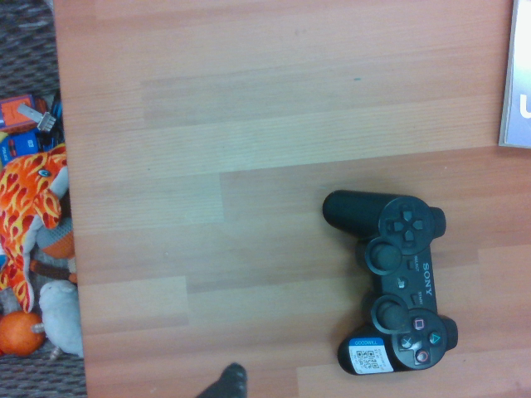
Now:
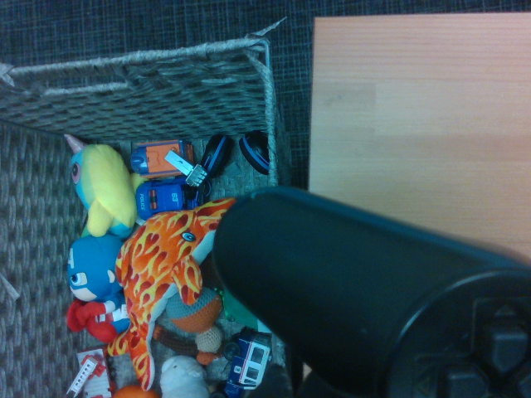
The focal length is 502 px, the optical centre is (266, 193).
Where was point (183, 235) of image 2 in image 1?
[39, 172]
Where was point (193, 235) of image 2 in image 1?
[49, 171]
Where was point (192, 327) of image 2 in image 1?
[61, 252]
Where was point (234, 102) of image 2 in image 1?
hidden
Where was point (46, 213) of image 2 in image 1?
out of view
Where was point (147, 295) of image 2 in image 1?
[15, 228]
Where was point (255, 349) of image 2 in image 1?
hidden
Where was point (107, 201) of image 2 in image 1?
out of view
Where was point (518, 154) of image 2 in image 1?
[188, 23]
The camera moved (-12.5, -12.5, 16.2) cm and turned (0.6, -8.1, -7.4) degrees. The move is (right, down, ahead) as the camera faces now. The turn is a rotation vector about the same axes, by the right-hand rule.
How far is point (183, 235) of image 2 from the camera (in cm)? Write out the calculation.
Match in image 1: (39, 172)
Lens distortion: small
Corrected for the turn = (39, 172) rotated by (-0.6, 8.1, 7.4) degrees = (124, 155)
Shift in y = 155 - 235 = -80 px
Pixels from centre = 155 - 193 = -38 px
Depth = (focal length * move down - pixels from centre * move ahead) / shift = (502 * (-12.5) - (-38) * 16.2) / (-80) = (-6275 - (-615.6)) / (-80) = -5659.4 / (-80) = 70.7 cm
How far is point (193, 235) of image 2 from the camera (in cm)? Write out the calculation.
Match in image 1: (49, 171)
Lens distortion: small
Corrected for the turn = (49, 171) rotated by (-0.6, 8.1, 7.4) degrees = (133, 155)
Shift in y = 155 - 235 = -80 px
Pixels from centre = 155 - 193 = -38 px
Depth = (focal length * move down - pixels from centre * move ahead) / shift = (502 * (-12.5) - (-38) * 16.2) / (-80) = (-6275 - (-615.6)) / (-80) = -5659.4 / (-80) = 70.7 cm
